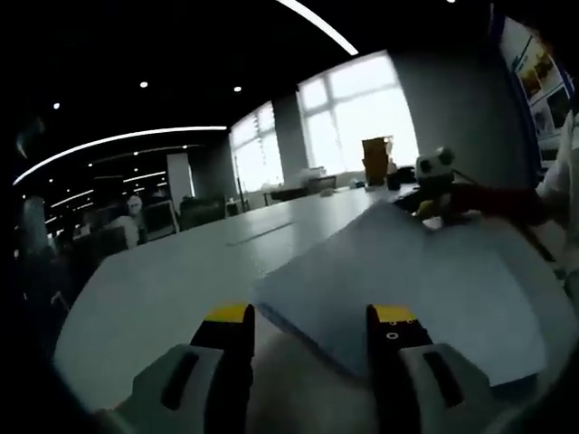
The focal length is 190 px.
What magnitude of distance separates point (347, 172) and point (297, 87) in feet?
6.083

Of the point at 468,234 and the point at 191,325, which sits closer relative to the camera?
the point at 191,325

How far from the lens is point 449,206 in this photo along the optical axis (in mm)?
318

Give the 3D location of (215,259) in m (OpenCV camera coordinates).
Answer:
(-0.183, 0.083, 0.348)

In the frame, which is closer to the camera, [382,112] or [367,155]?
[367,155]

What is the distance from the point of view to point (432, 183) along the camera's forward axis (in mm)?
325

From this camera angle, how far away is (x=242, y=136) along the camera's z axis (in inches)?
162.27

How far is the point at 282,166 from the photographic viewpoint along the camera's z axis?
3.482 meters

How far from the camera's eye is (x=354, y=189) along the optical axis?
1552mm

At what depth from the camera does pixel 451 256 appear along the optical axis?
7.42 inches

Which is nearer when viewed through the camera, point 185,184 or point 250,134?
point 250,134

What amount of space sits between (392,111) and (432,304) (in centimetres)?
267.2

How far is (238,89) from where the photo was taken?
7.777 ft

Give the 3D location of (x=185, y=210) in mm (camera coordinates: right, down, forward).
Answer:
(-874, -54, 1170)

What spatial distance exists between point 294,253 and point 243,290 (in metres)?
0.125

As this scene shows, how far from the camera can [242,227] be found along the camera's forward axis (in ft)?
2.145

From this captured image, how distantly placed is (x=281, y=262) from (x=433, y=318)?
0.749ft
